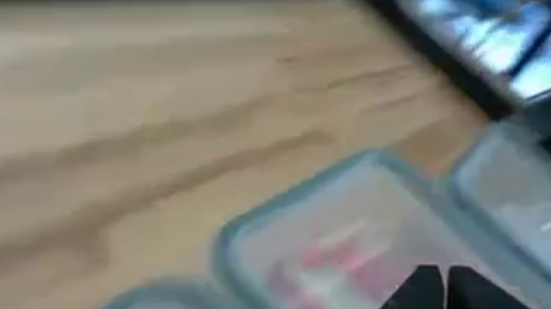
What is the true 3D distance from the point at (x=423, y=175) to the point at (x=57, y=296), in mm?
~363 millimeters
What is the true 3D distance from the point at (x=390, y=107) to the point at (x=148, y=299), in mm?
~387 millimeters
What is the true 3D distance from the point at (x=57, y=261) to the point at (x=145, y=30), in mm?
~268 millimeters
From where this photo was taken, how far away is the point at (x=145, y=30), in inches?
It's 21.4 inches away.
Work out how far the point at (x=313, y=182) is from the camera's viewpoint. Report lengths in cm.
Maybe 47.7 centimeters.
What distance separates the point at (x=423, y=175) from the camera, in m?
The camera is 0.560 meters from the point at (x=423, y=175).
